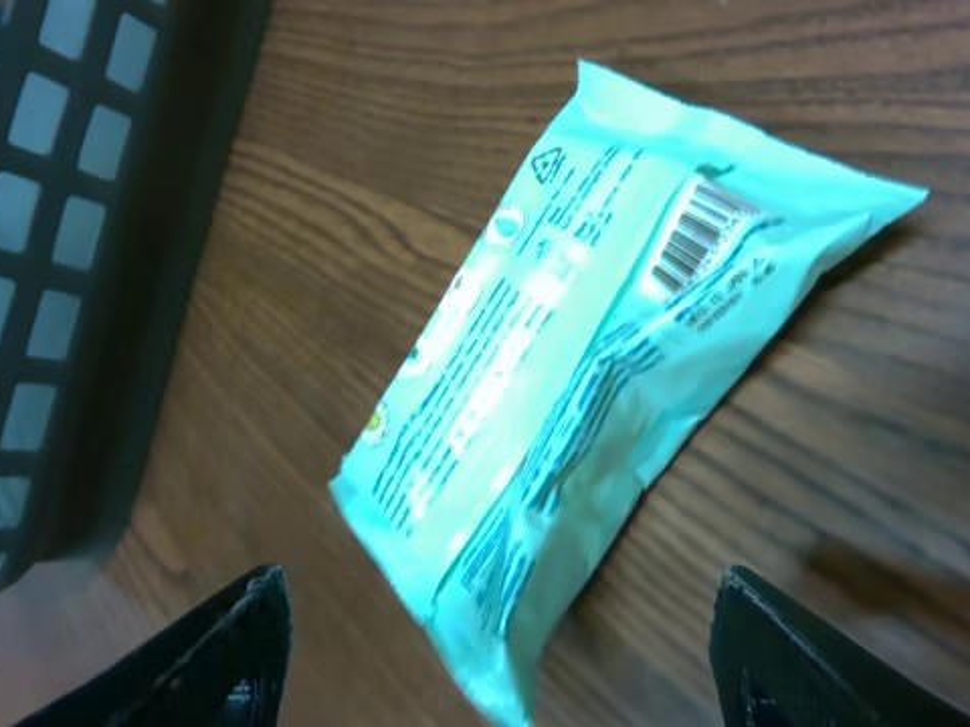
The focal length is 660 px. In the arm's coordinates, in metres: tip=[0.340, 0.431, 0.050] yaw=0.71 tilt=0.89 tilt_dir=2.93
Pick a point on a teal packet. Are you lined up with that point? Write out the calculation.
Teal packet: pixel (667, 233)
Where the gripper would land if it went straight down: (660, 576)
Error right in the image ≈ 0.015 m
Error up in the image ≈ 0.066 m
Image right, in the arm's axes = (cos(yaw), sin(yaw)) = (cos(0.71), sin(0.71)) = (0.758, 0.652)
Image up, in the arm's axes = (-sin(yaw), cos(yaw)) = (-0.652, 0.758)
Move = error right × image right + error up × image up = 0.015 × (0.758, 0.652) + 0.066 × (-0.652, 0.758) = (-0.032, 0.060) m
New position = tip + move = (0.340, 0.431) + (-0.032, 0.060) = (0.308, 0.491) m
Length of the move = √((-0.032)² + 0.060²) = 0.068 m
Lined up (within 0.02 m)? 0.068 ≥ 0.02, so no
